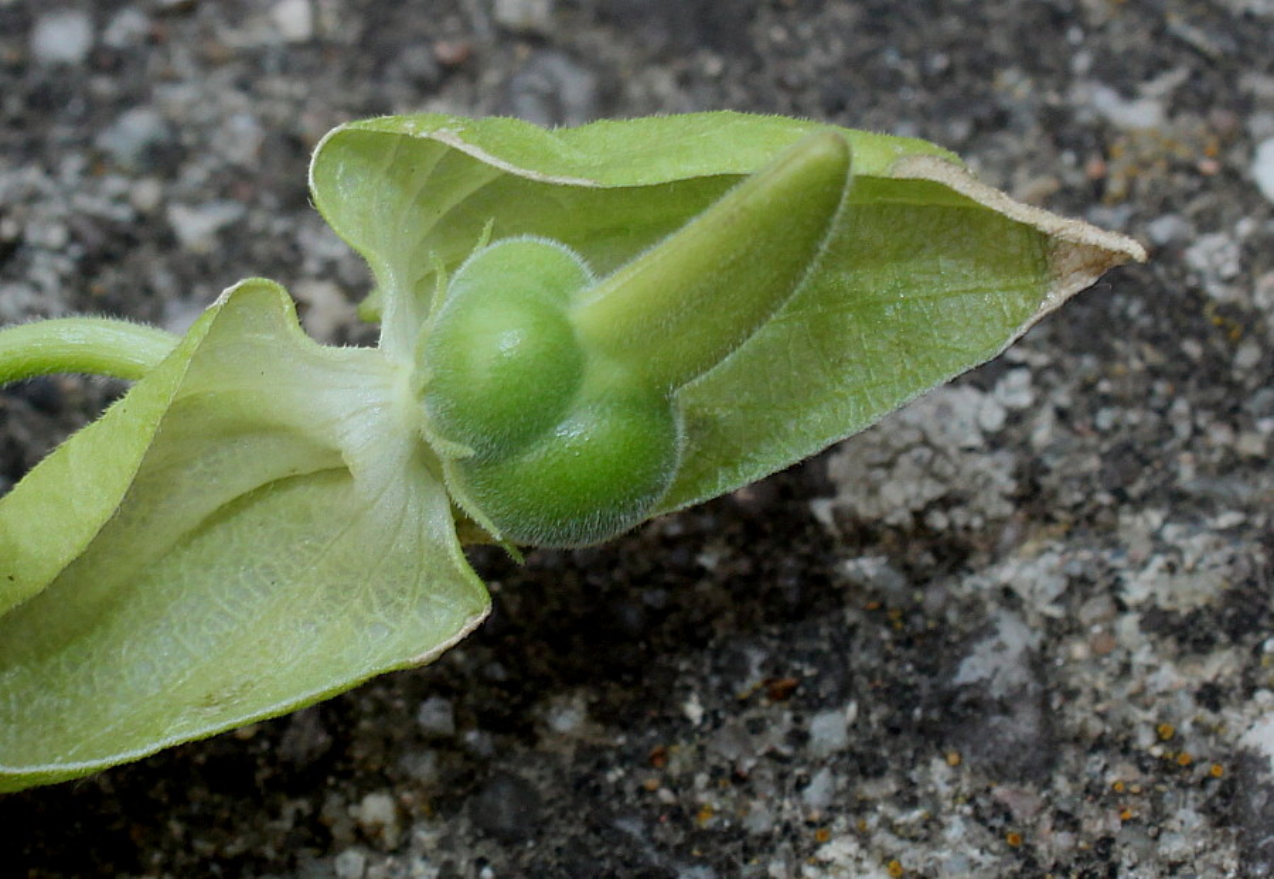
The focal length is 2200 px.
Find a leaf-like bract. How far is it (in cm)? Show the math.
Location: (657, 176)
Edges: (312, 181), (1138, 255)
Size in the image = √((1138 − 312)² + (255 − 181)²) = 829 px
Real size ≈ 2.6 cm
Depth = focal length × real size / size in the image = 2200 × 2.6 / 829 = 6.9 cm
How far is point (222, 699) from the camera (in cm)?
6.7
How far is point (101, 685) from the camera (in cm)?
6.8
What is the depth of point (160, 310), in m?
0.08
